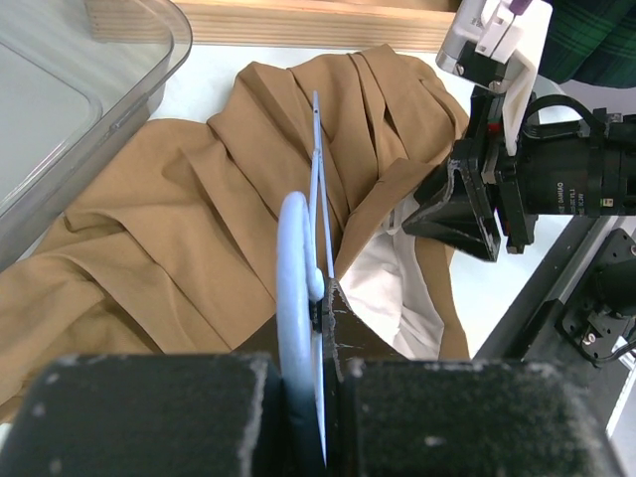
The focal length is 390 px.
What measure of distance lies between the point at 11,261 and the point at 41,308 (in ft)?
0.190

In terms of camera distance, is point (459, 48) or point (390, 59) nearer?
point (459, 48)

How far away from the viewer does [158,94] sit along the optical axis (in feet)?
1.101

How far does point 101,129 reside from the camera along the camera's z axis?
0.828ft

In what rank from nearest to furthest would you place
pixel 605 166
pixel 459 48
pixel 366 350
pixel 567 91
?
1. pixel 366 350
2. pixel 459 48
3. pixel 605 166
4. pixel 567 91

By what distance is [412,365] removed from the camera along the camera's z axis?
34 mm

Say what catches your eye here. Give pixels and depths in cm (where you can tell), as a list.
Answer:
- crumpled brown pleated skirt (180,229): 31.0 cm
- thin blue wire hanger (296,249)

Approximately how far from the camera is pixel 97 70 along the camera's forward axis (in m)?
0.357

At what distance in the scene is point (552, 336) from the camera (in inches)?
17.11

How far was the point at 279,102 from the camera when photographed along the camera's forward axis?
356mm

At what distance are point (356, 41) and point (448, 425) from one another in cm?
50.5

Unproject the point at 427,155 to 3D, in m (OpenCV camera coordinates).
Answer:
(0.114, -0.092, 0.415)

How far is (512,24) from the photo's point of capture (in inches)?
7.11

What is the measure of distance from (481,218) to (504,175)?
0.146 ft

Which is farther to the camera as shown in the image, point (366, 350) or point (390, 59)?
point (390, 59)

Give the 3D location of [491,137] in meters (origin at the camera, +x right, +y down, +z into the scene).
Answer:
(0.102, -0.062, 0.231)

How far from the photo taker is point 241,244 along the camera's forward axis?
31.8 centimetres

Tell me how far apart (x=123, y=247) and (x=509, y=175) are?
0.272 m
